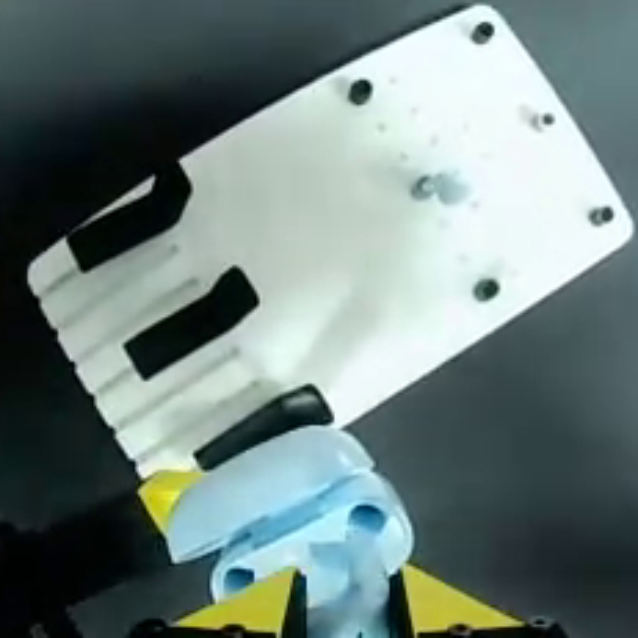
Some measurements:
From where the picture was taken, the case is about 125 mm away.
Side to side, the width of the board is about 159 mm.
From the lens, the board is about 290 mm away.
